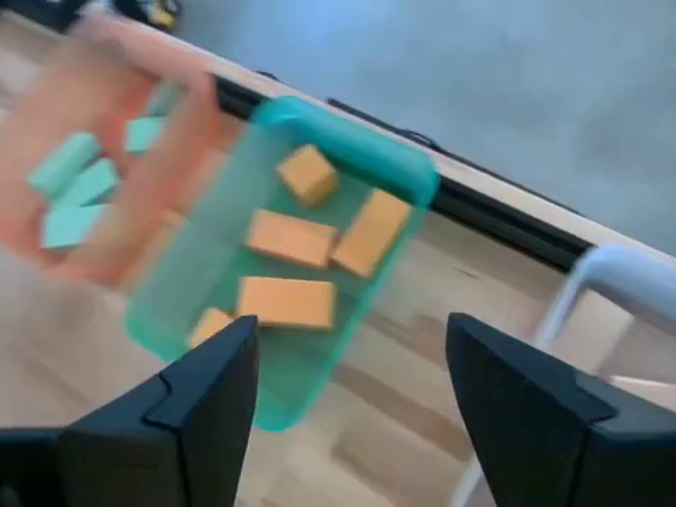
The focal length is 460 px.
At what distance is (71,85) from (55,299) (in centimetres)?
18.0

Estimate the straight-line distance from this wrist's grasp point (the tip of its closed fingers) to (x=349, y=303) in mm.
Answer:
217

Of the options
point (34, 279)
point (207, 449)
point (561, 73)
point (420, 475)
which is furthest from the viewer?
point (561, 73)

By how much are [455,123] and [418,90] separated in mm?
150

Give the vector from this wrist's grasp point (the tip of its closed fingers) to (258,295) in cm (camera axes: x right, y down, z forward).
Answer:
(-5.8, 0.9, 19.3)

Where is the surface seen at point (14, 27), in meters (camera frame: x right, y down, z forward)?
(-0.337, -0.235, 0.454)

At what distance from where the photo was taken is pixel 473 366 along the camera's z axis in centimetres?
9.2

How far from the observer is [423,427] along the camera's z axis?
299mm

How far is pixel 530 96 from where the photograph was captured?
4.288 ft

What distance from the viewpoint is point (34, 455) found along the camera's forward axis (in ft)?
0.113

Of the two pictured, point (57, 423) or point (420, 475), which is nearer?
point (420, 475)

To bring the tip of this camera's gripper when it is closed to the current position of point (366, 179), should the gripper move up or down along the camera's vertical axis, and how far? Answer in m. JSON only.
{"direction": "up", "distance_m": 0.075}

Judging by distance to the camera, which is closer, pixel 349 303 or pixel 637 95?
pixel 349 303

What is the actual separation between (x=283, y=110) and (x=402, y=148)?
9.2cm

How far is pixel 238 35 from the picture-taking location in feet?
4.842

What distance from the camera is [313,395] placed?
0.972ft

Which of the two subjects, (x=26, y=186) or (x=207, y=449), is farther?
(x=26, y=186)

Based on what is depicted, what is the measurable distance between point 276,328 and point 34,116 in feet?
0.867

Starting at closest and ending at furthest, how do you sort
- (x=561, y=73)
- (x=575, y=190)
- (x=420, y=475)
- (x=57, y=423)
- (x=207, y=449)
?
(x=207, y=449) → (x=420, y=475) → (x=57, y=423) → (x=575, y=190) → (x=561, y=73)

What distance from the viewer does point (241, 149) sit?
0.326m

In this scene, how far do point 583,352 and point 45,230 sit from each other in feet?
1.271

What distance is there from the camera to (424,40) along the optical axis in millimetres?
1398

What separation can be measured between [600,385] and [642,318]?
0.281 meters

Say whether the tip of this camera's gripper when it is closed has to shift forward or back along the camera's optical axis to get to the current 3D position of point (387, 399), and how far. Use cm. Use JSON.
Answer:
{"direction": "forward", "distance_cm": 19.7}

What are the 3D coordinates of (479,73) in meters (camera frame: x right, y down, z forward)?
(0.409, -0.522, 1.346)

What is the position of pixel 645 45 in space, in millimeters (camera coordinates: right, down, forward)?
(870, -589, 1329)

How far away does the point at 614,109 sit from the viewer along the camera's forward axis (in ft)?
4.188
